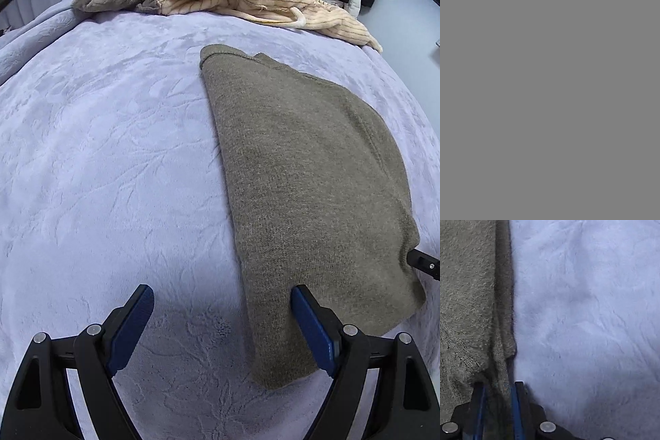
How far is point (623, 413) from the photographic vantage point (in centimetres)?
10.1

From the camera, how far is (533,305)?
13.2 cm

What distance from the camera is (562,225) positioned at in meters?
0.14

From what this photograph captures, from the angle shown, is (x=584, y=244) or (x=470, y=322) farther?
(x=584, y=244)

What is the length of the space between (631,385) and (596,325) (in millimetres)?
40

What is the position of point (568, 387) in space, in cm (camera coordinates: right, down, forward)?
(1.2, 3.2, 11.3)

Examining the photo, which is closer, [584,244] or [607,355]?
[607,355]

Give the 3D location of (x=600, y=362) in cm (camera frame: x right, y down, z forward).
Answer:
(2.9, 1.8, 11.3)

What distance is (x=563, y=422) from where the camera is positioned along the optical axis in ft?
0.35

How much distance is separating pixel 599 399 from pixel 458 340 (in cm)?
8.6

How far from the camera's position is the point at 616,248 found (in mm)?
127

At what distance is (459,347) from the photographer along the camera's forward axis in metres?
0.10

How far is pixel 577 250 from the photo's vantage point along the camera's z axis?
0.14 metres

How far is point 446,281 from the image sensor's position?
11.8 centimetres

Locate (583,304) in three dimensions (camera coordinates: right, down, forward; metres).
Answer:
(0.021, -0.016, 0.125)

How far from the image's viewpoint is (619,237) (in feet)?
0.42

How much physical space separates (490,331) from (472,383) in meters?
0.03

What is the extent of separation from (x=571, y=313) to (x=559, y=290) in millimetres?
17

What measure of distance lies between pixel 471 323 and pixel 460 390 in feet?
0.13

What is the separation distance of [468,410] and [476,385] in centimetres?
1.9

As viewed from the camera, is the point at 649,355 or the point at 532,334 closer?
the point at 649,355
